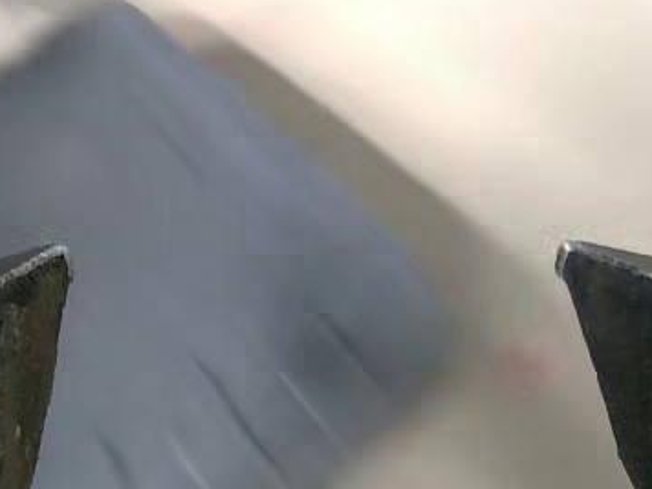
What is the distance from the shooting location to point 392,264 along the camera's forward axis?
183 mm

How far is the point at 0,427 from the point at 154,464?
119 millimetres

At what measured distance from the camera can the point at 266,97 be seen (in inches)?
9.85

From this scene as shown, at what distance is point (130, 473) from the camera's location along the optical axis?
7.14 inches

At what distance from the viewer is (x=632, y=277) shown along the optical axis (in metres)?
0.086

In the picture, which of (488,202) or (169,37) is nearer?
(488,202)

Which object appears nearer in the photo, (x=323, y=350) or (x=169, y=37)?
(x=323, y=350)

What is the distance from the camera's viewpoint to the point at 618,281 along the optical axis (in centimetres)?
8.9

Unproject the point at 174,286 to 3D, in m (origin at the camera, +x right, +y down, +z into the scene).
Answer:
(-0.043, 0.012, 0.201)

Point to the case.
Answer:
(156,337)

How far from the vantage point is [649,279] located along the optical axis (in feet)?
0.271

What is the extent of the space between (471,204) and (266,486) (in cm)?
9.0

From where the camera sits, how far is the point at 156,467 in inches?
7.12

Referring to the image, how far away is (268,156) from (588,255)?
0.440 feet

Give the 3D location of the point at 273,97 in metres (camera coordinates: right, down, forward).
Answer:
(-0.019, -0.051, 0.248)

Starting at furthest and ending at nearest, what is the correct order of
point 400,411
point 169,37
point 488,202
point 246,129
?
1. point 169,37
2. point 246,129
3. point 488,202
4. point 400,411

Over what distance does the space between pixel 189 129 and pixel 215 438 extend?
108mm

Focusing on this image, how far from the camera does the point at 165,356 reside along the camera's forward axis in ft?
0.624
